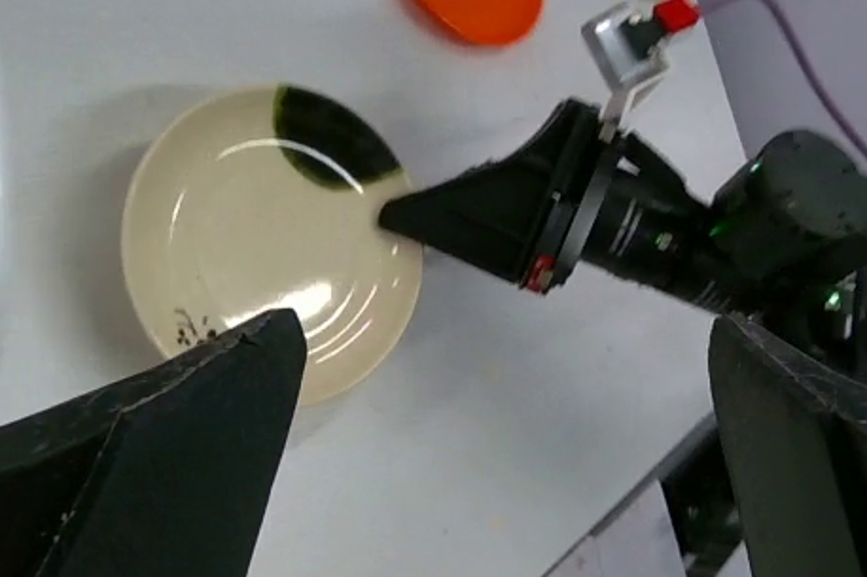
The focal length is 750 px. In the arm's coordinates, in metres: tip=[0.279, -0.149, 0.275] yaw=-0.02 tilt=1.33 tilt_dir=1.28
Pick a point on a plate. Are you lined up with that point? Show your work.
Plate: at (254, 199)
Going straight down, the gripper lands at: (85, 414)
Gap right in the picture ≈ 0.044 m
Gap up in the picture ≈ 0.101 m
Picture right, in the arm's axes = (cos(yaw), sin(yaw)) = (cos(-0.02), sin(-0.02)) = (1.000, -0.020)
Picture up, in the arm's axes = (-sin(yaw), cos(yaw)) = (0.020, 1.000)
Move = gap right × picture right + gap up × picture up = 0.044 × (1.000, -0.020) + 0.101 × (0.020, 1.000) = (0.046, 0.100) m
New position = tip + move = (0.279, -0.149) + (0.046, 0.100) = (0.325, -0.049) m
Distance to move = √(0.046² + 0.100²) = 0.110 m
Lined up (within 0.02 m)? 0.110 ≥ 0.02, so no
